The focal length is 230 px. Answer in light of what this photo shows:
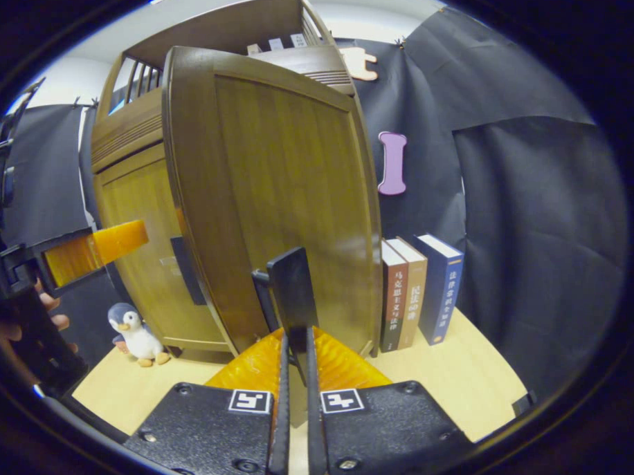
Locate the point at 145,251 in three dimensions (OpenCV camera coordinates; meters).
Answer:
(-0.338, 0.029, 0.345)

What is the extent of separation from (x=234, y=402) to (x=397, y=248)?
1.601ft

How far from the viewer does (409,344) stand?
48.5cm

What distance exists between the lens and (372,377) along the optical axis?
0.080m

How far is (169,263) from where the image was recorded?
356 millimetres

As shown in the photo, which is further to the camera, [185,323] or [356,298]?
[185,323]

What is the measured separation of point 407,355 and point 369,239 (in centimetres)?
38.3

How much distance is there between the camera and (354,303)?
13.13 inches

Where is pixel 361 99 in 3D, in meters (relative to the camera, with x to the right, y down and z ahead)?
(0.229, -0.740, 0.854)

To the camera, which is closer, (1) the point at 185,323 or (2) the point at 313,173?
(2) the point at 313,173

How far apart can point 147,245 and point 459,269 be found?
2.042 ft

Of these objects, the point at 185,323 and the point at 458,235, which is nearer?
the point at 185,323

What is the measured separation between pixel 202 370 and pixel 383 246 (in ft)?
2.032

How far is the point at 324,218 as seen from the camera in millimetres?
245

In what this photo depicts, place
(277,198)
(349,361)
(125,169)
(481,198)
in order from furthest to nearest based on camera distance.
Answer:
(481,198) > (125,169) > (277,198) > (349,361)

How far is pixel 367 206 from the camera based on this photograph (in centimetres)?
33.9

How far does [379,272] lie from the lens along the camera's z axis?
0.384 meters

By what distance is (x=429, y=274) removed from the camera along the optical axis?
0.455 m

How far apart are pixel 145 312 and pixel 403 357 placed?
0.667 m

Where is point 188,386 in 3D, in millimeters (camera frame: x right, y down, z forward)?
(-49, 67, 58)

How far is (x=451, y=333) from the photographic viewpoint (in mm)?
477

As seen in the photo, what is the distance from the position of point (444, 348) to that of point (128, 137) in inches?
35.65

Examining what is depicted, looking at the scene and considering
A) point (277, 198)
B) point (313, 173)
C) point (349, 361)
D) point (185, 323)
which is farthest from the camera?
point (185, 323)
